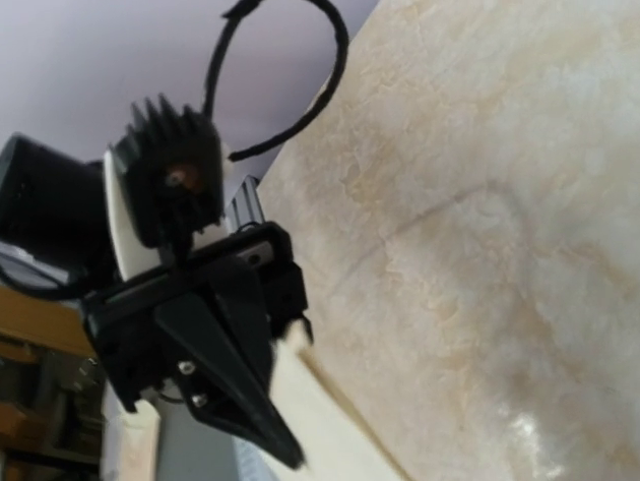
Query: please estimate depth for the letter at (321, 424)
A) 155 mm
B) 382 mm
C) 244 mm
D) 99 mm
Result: A) 155 mm
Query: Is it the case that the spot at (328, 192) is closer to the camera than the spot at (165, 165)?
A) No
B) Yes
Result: A) No
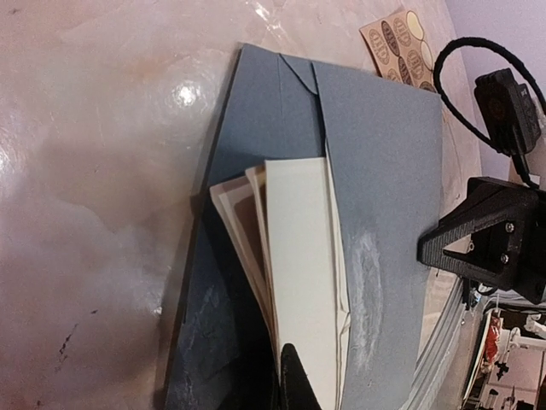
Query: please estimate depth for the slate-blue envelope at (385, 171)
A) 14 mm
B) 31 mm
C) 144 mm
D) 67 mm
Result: C) 144 mm
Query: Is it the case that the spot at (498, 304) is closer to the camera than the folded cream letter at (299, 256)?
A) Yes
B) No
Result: B) No
